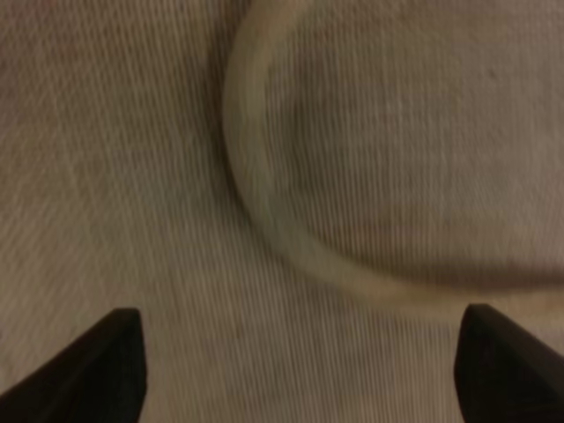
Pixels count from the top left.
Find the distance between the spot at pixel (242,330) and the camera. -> Approximately 0.202 metres
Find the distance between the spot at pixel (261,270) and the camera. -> Approximately 0.196 metres
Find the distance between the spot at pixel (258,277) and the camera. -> Approximately 0.197 metres
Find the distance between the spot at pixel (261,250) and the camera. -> Approximately 0.195 metres
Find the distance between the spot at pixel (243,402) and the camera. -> Approximately 0.211 metres
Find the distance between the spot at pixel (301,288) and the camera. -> Approximately 0.200 metres
